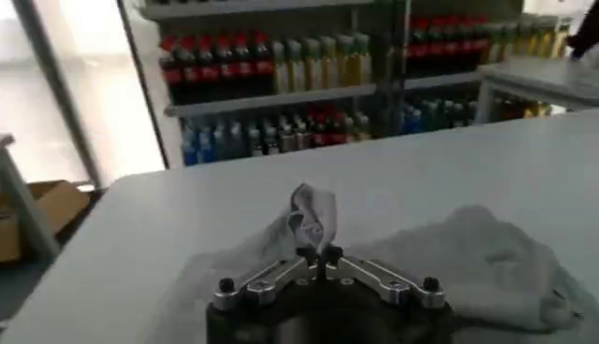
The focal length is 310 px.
depth of pixel column 390, row 38
Measure in millimeters.
1177 millimeters.
Is pixel column 308, row 49 farther from the camera than pixel column 290, row 23? Return a boolean.
False
camera to pixel column 386, row 166 distance pls
Measure in millimeters.
520 millimeters.
Pixel column 161, row 100 vs pixel column 45, row 329: is the first one nearer the camera? Return a boolean.
False
Measure pixel column 390, row 38 to pixel column 45, row 329, straight line. Measure in millimeters.
1257 millimeters.
What's the z-distance of pixel column 282, row 155 from the camera (millimeters)?
581 millimeters.
